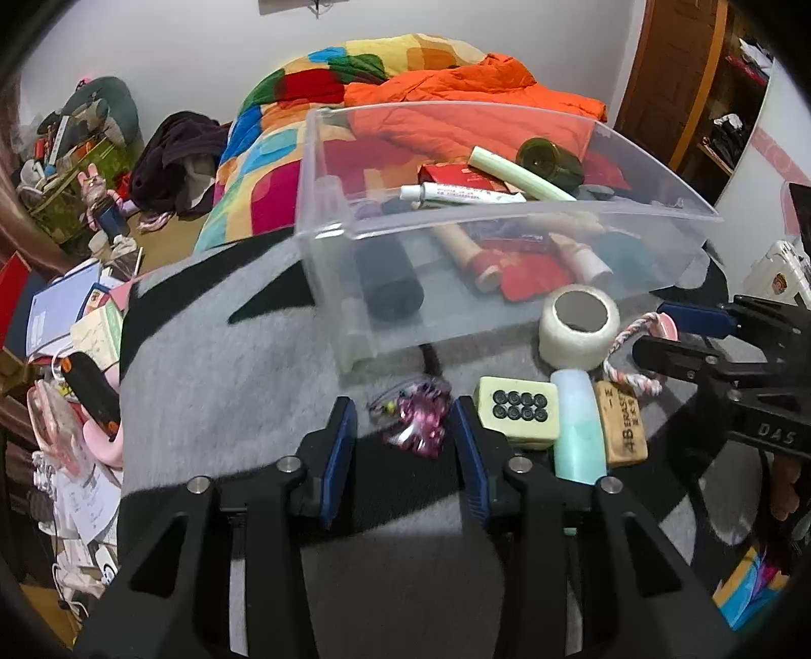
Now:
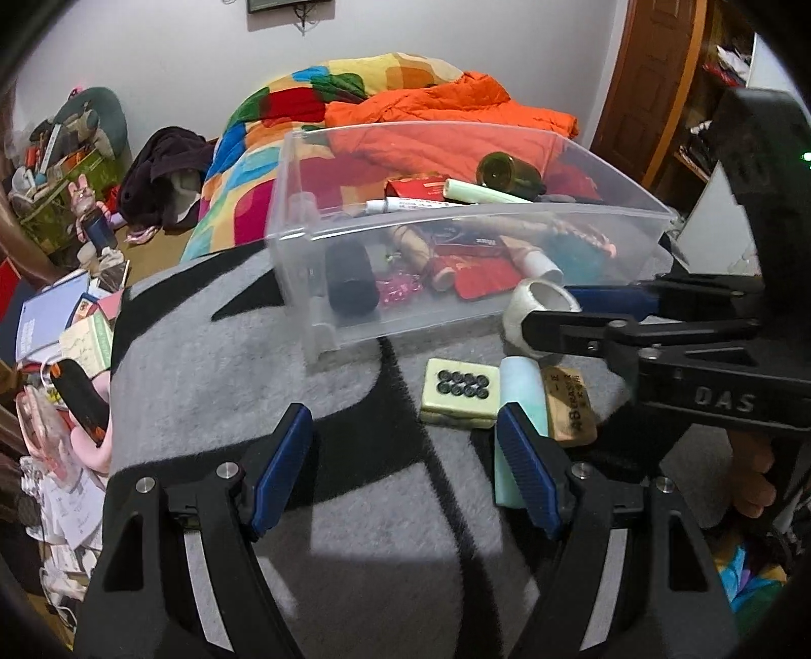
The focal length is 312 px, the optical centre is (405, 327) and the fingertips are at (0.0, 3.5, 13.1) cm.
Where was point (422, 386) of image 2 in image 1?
[476, 409]
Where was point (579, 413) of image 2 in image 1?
[632, 432]
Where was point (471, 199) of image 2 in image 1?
[513, 188]
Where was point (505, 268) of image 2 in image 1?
[552, 267]
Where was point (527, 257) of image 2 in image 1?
[576, 256]
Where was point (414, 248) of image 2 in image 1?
[456, 242]
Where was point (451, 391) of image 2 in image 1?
[508, 414]
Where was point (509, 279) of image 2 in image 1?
[557, 279]
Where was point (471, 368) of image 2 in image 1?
[528, 387]
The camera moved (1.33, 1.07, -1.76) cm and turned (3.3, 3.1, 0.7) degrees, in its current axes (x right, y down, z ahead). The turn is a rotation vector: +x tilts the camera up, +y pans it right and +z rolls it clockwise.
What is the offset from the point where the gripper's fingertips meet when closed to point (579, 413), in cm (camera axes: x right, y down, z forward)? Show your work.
Match in image 1: (632, 432)
Lens distortion: too large to triangulate
Depth by eye ≈ 12.4 cm
Right of the camera ≈ 8.0 cm
Down from the camera ≈ 4.0 cm
Offset = (right, down, depth) - fingertips = (8.0, 4.0, 12.4) - (0.0, 3.5, 13.1) = (8.0, 0.5, -0.7) cm
Between the fingers? no
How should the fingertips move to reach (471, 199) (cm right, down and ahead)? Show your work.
Match in image 1: (513, 188)
Lens distortion: too large to triangulate
Depth by eye ≈ 21.7 cm
Right of the camera ≈ 4.9 cm
Down from the camera ≈ -9.6 cm
Offset = (right, down, depth) - fingertips = (4.9, -9.6, 21.7) - (0.0, 3.5, 13.1) = (4.9, -13.1, 8.6) cm
Between the fingers? no
